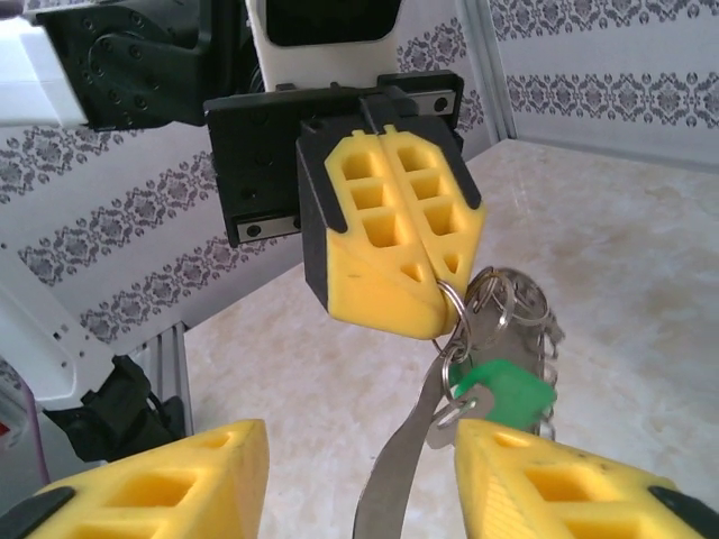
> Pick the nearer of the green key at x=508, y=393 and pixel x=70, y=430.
the green key at x=508, y=393
